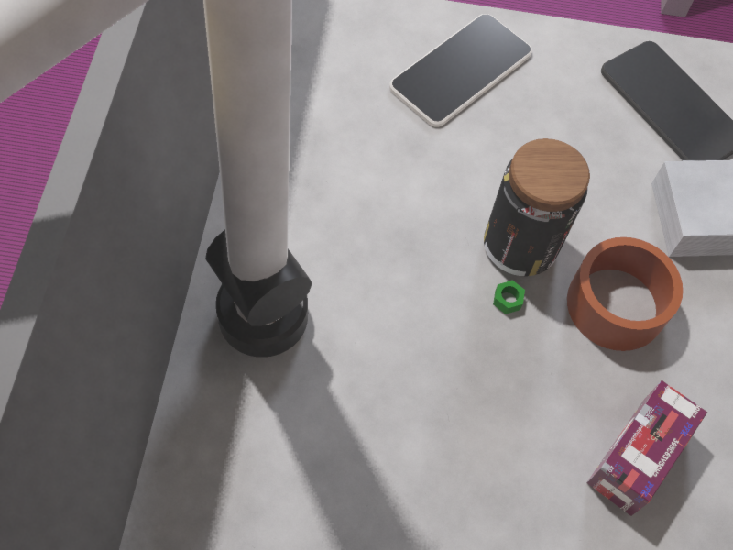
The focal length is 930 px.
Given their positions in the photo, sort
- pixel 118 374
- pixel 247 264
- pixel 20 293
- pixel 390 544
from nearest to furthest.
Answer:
pixel 20 293 → pixel 118 374 → pixel 247 264 → pixel 390 544

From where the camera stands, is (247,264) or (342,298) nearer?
(247,264)

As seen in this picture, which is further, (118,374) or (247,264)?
(247,264)

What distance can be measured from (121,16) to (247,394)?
43.7 centimetres

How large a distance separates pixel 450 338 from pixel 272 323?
16.4cm

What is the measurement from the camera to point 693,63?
1.013 metres

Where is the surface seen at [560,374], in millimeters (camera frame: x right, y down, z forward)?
(174, 89, 835)

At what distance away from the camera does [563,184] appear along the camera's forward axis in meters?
0.773

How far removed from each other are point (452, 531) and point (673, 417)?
0.207 m

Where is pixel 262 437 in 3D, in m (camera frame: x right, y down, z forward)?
(-0.089, 0.139, 0.793)

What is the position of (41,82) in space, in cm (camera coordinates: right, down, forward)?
(-64.7, -38.4, 184.9)

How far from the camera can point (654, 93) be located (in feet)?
3.215

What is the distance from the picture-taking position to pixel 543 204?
2.519 ft

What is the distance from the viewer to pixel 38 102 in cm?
182.6

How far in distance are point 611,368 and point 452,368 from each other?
0.145m

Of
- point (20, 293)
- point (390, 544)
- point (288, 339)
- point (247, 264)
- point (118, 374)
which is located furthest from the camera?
point (288, 339)

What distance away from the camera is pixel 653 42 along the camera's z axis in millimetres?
1013

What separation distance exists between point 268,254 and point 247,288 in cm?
4.7

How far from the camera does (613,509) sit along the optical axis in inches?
30.75

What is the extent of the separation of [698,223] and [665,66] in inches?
8.59

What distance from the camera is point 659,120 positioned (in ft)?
3.162

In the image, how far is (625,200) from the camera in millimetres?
926
